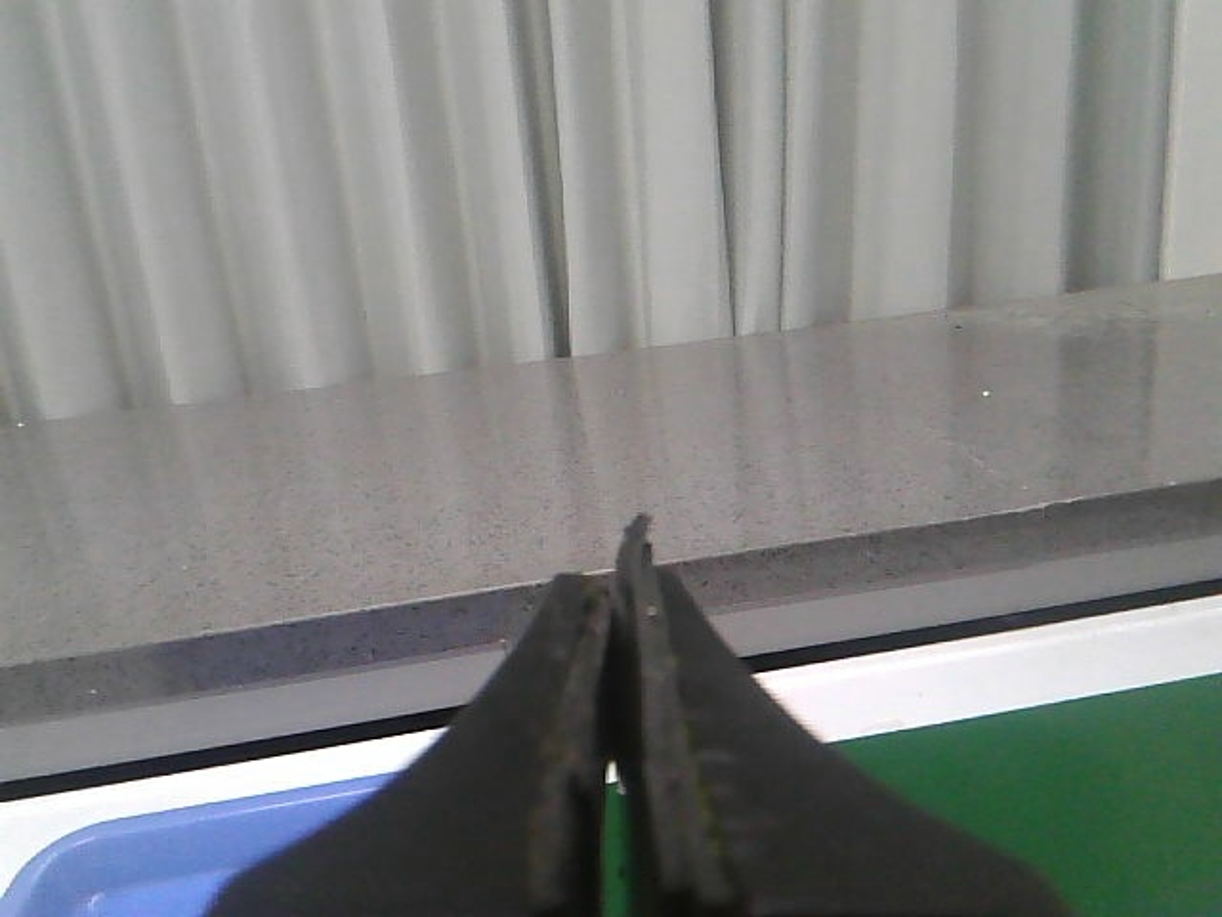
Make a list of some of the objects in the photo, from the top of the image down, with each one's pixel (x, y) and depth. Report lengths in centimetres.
green mat: [1116, 799], 41.4 cm
blue tray: [165, 864], 51.4 cm

